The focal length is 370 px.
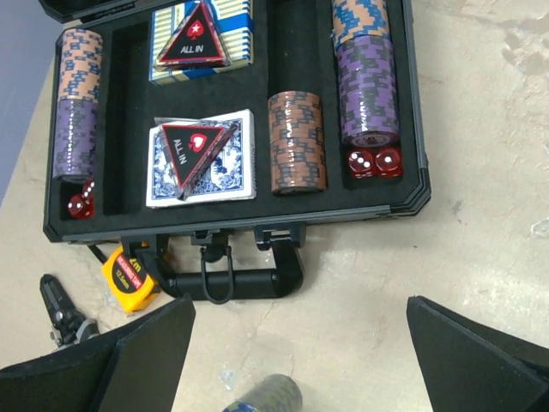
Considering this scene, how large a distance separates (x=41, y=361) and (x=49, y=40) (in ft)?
1.638

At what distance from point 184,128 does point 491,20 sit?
0.838ft

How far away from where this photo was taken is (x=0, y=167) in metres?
0.461

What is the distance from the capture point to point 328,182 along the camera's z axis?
0.258m

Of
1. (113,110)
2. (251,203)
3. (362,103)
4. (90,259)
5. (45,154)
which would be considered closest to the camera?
(362,103)

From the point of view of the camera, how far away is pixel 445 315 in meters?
0.107

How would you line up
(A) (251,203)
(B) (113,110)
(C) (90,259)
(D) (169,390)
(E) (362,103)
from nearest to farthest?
(D) (169,390) < (E) (362,103) < (A) (251,203) < (B) (113,110) < (C) (90,259)

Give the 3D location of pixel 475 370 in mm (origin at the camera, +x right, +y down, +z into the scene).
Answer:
(49, 40, 86)

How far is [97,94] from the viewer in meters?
0.350

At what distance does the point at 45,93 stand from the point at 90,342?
1.506 feet

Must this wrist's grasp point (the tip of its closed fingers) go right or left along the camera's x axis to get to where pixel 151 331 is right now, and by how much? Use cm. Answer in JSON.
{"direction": "left", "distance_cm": 4.4}

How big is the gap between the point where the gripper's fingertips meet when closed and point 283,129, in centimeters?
14.3

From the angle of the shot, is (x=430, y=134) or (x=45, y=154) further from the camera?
(x=45, y=154)

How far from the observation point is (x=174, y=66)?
0.302 metres

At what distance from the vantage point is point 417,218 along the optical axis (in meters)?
0.280

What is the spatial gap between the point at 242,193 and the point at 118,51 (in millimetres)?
205

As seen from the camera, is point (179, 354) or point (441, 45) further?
point (441, 45)

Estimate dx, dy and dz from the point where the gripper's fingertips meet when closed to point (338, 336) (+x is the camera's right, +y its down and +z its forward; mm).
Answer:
(41, 65, 144)

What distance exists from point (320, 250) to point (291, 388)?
0.110 m

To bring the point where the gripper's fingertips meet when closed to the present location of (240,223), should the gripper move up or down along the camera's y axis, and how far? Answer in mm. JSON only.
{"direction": "up", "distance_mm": 25}

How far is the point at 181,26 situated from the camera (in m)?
0.304

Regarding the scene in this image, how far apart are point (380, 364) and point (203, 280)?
15.5cm

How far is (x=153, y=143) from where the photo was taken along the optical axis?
0.308 metres

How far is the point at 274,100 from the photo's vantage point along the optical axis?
264 millimetres

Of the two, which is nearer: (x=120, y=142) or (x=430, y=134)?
(x=430, y=134)

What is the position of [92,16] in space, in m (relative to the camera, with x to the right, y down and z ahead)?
(-0.173, -0.180, 0.369)

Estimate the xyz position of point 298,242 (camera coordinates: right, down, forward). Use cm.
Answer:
(1.7, 2.6, 26.5)
